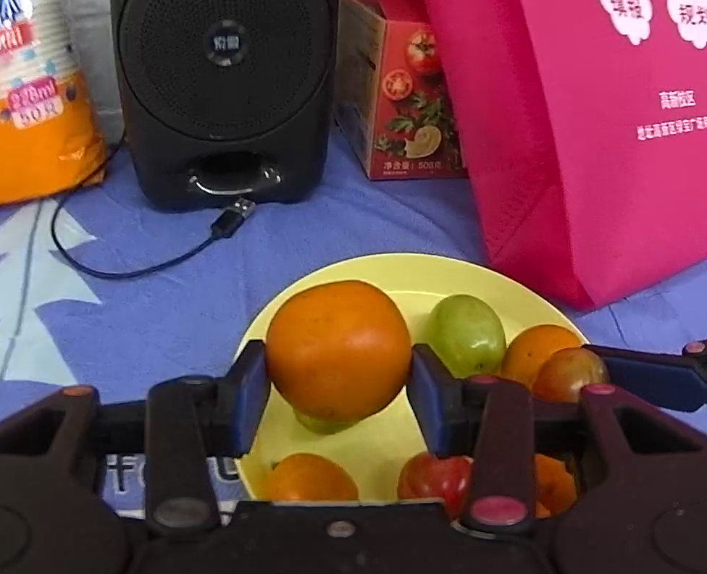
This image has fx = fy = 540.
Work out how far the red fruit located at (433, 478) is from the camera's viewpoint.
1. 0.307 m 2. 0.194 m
2
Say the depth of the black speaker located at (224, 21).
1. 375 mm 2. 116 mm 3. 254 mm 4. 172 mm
3
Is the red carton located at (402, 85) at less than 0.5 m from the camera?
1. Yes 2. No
1
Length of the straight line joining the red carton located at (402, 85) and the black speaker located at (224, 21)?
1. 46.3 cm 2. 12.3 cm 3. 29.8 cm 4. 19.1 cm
2
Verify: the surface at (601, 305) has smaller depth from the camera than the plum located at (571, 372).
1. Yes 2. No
2
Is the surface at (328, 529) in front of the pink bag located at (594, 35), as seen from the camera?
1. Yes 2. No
1
